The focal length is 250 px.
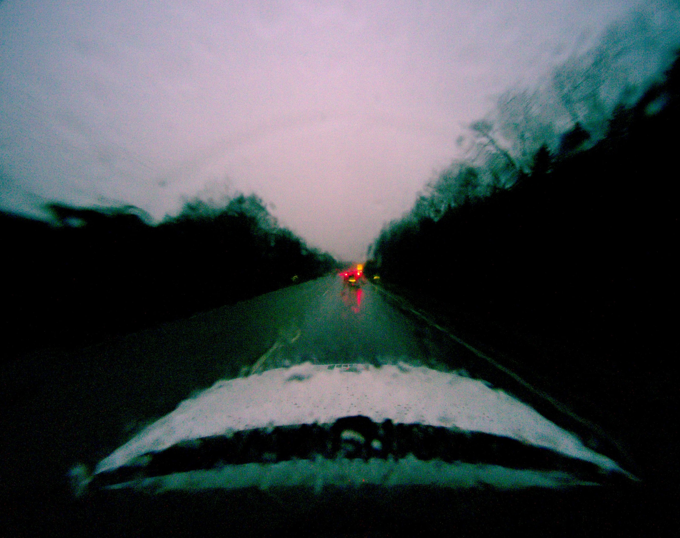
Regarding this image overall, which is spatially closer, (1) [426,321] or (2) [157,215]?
(1) [426,321]

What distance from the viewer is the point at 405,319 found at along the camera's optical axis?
25.0ft

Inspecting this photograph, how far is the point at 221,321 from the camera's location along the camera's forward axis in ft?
25.6

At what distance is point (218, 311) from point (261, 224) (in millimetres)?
23169

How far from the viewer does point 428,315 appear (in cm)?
829

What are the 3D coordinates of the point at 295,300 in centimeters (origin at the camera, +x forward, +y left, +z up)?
(1257, 246, -159)

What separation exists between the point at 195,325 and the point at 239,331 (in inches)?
71.7

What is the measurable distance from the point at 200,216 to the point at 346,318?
1749cm

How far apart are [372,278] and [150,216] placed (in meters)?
20.8

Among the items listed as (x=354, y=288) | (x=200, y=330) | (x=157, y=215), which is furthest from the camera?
(x=354, y=288)

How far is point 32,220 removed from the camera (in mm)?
10361

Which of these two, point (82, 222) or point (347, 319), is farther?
point (82, 222)

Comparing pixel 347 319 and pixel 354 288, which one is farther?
pixel 354 288

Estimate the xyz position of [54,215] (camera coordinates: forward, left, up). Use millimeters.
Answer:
(11327, 12920, 2287)

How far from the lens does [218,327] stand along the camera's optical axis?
6818 mm

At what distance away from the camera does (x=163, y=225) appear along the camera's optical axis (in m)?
16.4

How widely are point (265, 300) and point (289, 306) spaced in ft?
8.68

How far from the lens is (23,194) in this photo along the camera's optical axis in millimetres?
8099

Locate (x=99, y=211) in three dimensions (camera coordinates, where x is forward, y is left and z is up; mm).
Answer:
(14062, 13562, 3064)

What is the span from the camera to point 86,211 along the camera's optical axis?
1367 centimetres

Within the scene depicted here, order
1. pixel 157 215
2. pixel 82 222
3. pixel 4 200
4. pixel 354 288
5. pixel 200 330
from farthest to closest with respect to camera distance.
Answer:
1. pixel 354 288
2. pixel 157 215
3. pixel 82 222
4. pixel 4 200
5. pixel 200 330

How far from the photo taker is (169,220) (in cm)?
1748

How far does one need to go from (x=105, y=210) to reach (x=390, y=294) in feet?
54.9
